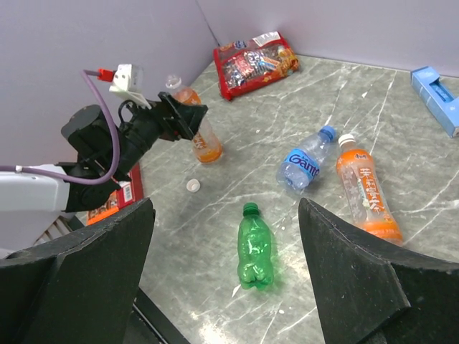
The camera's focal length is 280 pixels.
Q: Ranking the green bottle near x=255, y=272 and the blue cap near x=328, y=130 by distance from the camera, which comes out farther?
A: the blue cap
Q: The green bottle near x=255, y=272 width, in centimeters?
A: approx. 5.8 cm
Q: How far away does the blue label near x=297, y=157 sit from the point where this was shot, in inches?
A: approx. 20.4 in
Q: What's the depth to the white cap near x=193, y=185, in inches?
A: approx. 25.9 in
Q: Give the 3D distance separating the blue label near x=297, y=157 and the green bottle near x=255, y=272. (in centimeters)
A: approx. 21.6 cm
